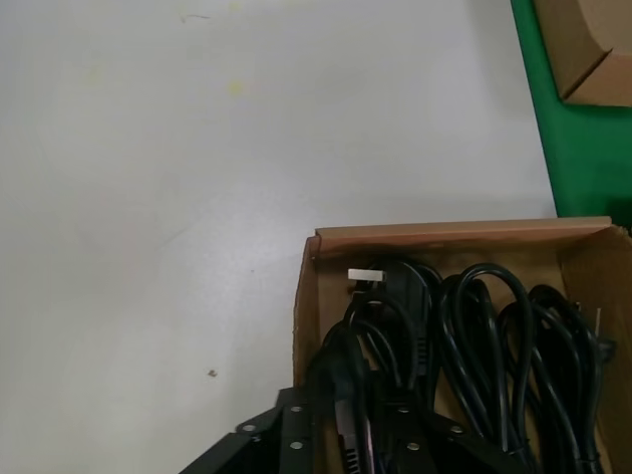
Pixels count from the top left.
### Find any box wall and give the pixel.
(445, 236)

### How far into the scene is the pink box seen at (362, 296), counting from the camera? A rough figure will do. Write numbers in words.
not in this picture

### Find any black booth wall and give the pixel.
no black booth wall in this image

